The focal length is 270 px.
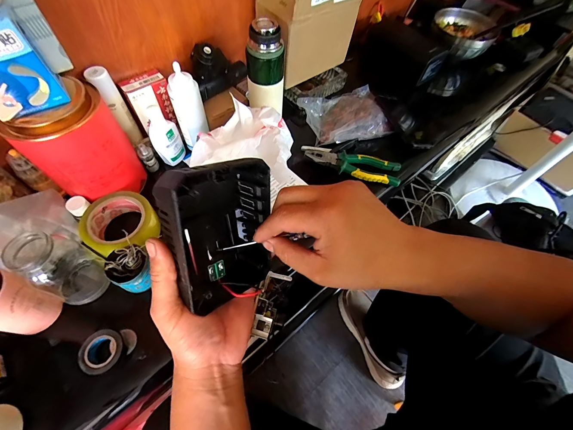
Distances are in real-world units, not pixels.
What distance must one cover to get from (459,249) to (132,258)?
40.3cm

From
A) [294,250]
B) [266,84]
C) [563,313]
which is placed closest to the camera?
[294,250]

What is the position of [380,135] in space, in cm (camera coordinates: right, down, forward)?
(20.0, -17.0, 57.5)

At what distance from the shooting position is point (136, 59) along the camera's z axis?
46.0 centimetres

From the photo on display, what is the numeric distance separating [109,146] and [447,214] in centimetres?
97.7

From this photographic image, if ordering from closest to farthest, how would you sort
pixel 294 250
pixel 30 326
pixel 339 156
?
pixel 294 250
pixel 30 326
pixel 339 156

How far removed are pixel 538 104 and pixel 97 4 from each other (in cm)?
135.3

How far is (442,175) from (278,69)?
0.755 metres

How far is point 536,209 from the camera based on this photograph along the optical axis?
0.640m

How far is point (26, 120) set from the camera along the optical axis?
333 millimetres

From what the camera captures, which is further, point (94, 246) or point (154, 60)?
point (154, 60)

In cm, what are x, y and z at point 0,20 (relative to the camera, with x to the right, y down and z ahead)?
(-28.2, -19.2, 26.5)

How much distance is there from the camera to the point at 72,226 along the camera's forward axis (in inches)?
16.52

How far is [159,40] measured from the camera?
1.529 ft

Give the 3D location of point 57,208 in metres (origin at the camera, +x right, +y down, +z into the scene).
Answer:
(-0.352, -0.010, 0.414)

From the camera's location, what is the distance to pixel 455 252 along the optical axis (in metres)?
0.234

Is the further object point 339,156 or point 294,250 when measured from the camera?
point 339,156

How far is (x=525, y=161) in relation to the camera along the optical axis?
1066 mm

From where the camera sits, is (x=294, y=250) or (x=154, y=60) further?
(x=154, y=60)

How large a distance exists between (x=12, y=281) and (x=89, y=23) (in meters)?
0.366

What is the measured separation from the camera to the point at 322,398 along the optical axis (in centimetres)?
68.7

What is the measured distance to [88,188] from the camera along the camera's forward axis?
42.0 cm

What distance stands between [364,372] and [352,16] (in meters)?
0.848
